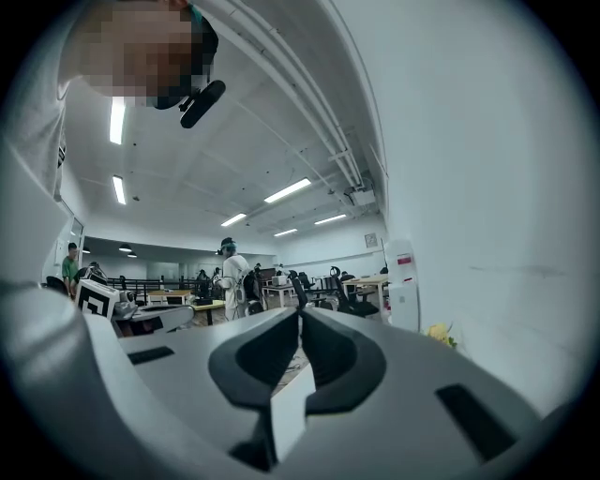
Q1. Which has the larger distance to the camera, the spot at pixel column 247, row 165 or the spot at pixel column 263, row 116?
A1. the spot at pixel column 247, row 165

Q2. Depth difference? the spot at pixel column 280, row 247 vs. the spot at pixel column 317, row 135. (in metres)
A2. 3.95 metres

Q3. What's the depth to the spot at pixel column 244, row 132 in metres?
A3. 2.22 metres

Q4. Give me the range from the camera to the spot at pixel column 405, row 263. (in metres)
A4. 1.25 metres

